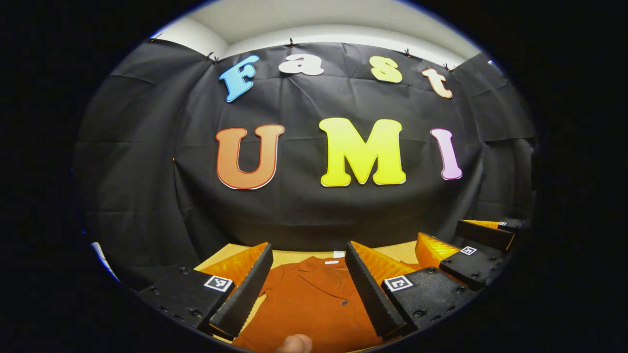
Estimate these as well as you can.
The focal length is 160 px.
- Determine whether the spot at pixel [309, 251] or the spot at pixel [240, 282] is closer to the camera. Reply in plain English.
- Comparing the spot at pixel [309, 251] and the spot at pixel [240, 282], the smaller distance from the camera belongs to the spot at pixel [240, 282].
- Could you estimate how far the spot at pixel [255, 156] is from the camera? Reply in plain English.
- The spot at pixel [255, 156] lies at roughly 58.8 cm from the camera.
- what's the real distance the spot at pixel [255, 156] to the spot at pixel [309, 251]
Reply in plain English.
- The Euclidean distance from the spot at pixel [255, 156] to the spot at pixel [309, 251] measures 51.5 cm.
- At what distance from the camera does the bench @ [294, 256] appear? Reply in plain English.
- The estimated depth of the bench @ [294, 256] from the camera is 58.3 cm.
